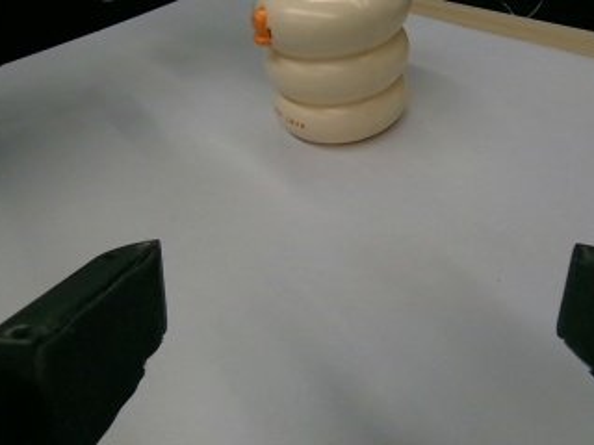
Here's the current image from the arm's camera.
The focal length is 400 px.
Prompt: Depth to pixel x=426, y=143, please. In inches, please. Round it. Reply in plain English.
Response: 11 in.

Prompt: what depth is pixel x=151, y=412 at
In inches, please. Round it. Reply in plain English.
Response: About 7 in.

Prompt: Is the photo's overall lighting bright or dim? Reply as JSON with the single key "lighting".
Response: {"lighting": "dim"}

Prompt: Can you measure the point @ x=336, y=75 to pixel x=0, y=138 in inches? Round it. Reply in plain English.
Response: Estimated: 13 in.

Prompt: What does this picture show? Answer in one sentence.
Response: A cream-coloured object made of stacked rounded rings, with a small orange part on its side, stands on a pale surface beyond two dark gripper fingers.

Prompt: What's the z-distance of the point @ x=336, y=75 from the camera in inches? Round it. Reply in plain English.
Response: Roughly 10 in from the viewpoint.

